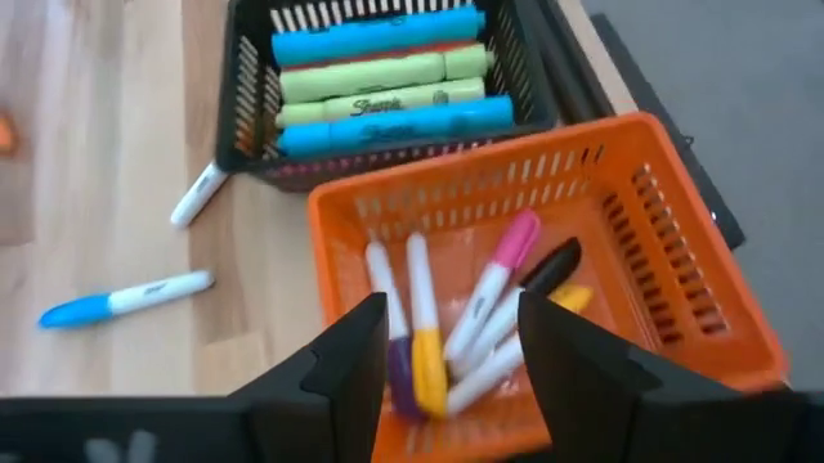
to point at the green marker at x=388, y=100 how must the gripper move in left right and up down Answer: 0.025 meters to the left / 0.042 meters up
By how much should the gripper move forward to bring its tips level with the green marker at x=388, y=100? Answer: Approx. 0.149 meters
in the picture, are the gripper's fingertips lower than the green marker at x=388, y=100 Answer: Yes
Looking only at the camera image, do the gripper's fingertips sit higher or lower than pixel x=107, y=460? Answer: Higher
